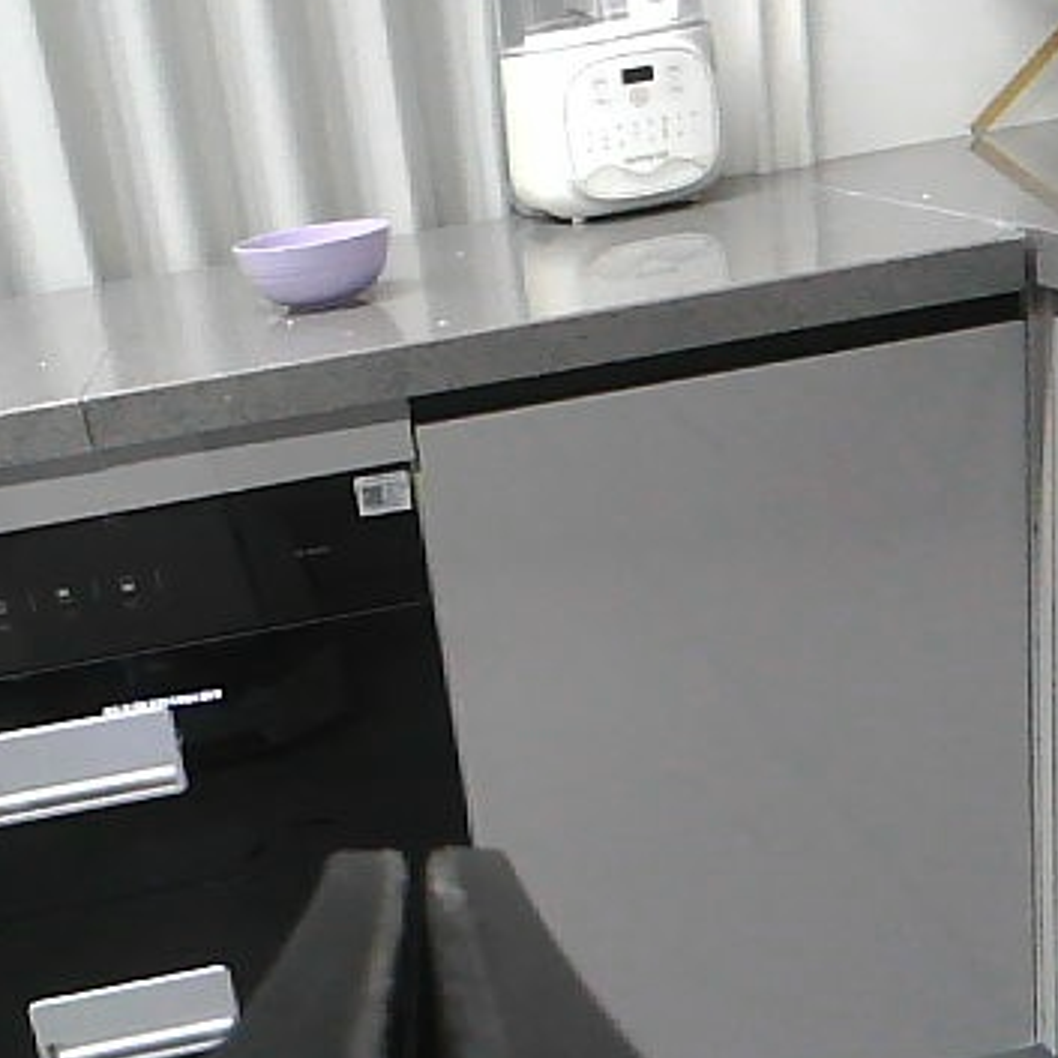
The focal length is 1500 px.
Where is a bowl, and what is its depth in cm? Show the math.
Location: (304, 268)
Edges: (247, 276), (383, 254)
Size in pixels = sqrt((383 - 247)^2 + (276 - 254)^2) = 138 px
Actual size ≈ 11.3 cm
Distance from the camera = focal length * actual size / size in pixels = 1500 * 11.3 / 138 = 122.8 cm
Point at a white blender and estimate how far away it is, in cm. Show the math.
Location: (609, 97)
Edges: (501, 72), (710, 50)
Size in pixels = sqrt((710 - 501)^2 + (72 - 50)^2) = 210 px
Actual size ≈ 20.7 cm
Distance from the camera = focal length * actual size / size in pixels = 1500 * 20.7 / 210 = 147.9 cm
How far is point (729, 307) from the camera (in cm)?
107.4
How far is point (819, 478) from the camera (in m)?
1.137
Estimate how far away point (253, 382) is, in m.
1.060
